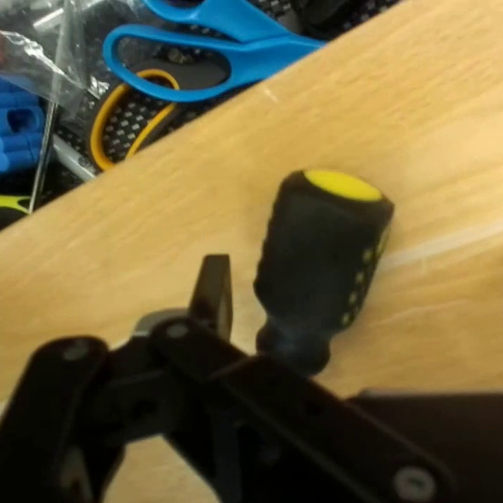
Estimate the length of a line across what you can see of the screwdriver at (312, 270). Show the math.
Real size ≈ 2.8 cm
Edges: (261, 253), (368, 289)
Size in pixels = √((368 - 261)² + (289 - 253)²) = 113 px
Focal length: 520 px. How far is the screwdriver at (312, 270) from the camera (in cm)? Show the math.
Distance = focal length × real size / size in pixels = 520 × 2.8 / 113 = 12.9 cm
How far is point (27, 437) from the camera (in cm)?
7.8
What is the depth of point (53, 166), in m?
0.230
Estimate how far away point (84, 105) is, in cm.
22.1
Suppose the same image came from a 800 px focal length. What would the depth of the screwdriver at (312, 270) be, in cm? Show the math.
Distance = focal length × real size / size in pixels = 800 × 2.8 / 113 = 19.8 cm
